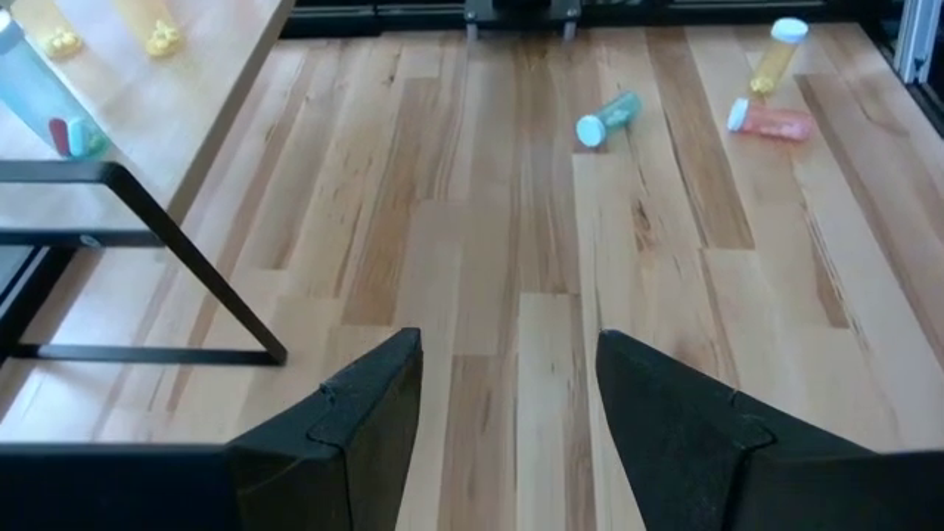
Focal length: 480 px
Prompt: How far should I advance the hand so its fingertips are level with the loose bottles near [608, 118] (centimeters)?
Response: Around 33 cm to go.

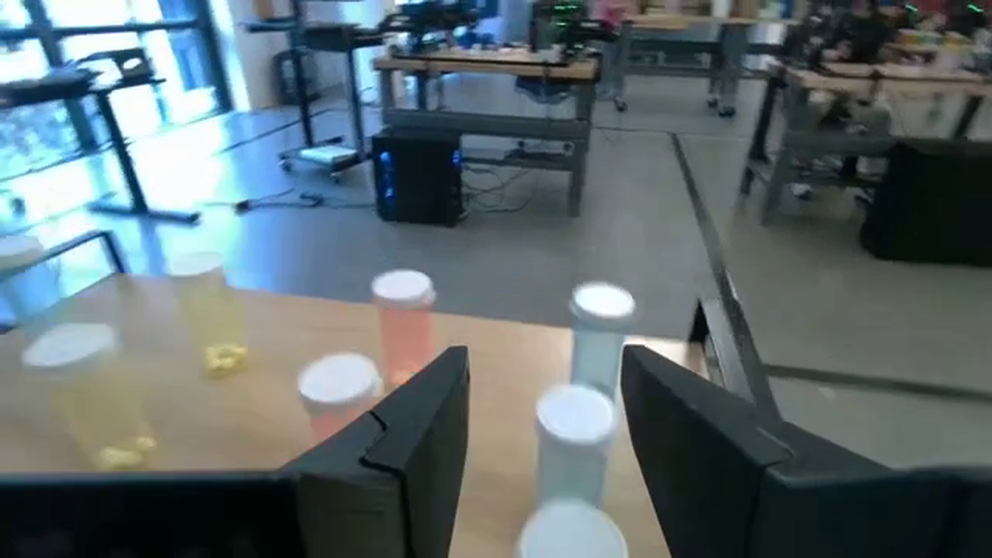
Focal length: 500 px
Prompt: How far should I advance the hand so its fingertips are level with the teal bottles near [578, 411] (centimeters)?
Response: Around 4 cm to go.

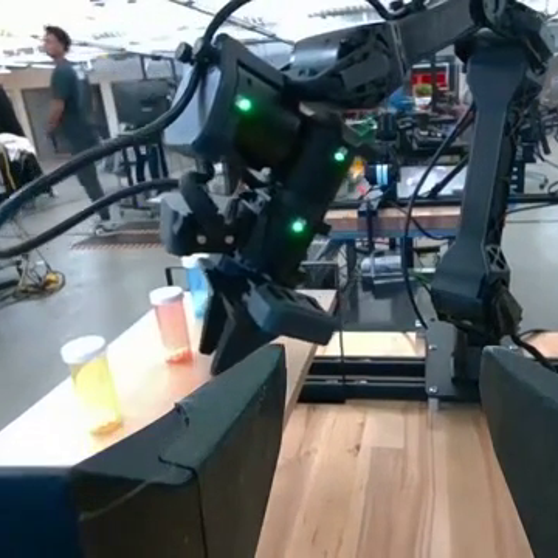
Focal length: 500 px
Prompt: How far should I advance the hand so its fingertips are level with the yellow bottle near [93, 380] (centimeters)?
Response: Around 18 cm to go.

